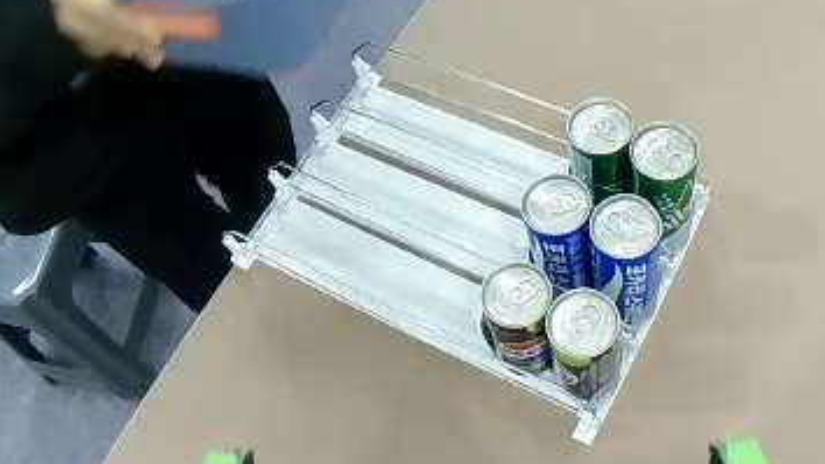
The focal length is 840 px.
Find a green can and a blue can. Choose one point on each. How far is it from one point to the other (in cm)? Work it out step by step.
Green can: pixel (665, 152), depth ≈ 61.1 cm
Blue can: pixel (558, 204), depth ≈ 60.3 cm
Offset in the image plane ≈ 8.9 cm
Depth offset = 61.1 - 60.3 = 0.8 cm
Total distance = √(offset in the image plane² + depth offset²) = √(8.9² + 0.8²) = 8.9 cm
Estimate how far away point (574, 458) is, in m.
0.65
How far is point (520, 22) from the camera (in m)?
0.87
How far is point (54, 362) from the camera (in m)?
1.66
